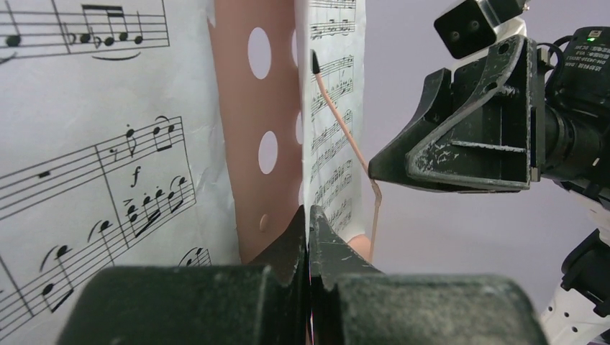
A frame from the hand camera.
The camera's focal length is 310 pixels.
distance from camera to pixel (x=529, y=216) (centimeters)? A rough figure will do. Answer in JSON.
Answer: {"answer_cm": 68}
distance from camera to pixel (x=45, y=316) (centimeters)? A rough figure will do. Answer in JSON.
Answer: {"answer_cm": 6}
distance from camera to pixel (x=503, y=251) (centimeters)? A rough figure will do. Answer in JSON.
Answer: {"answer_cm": 74}
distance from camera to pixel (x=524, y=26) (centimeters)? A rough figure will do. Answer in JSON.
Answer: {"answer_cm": 24}
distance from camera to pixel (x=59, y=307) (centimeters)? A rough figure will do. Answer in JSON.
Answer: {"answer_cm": 6}
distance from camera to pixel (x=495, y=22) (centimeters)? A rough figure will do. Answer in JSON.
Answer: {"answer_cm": 24}
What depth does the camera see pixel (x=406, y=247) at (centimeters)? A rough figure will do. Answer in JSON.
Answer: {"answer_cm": 82}
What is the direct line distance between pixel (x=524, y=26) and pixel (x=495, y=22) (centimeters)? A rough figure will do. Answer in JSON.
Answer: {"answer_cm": 2}
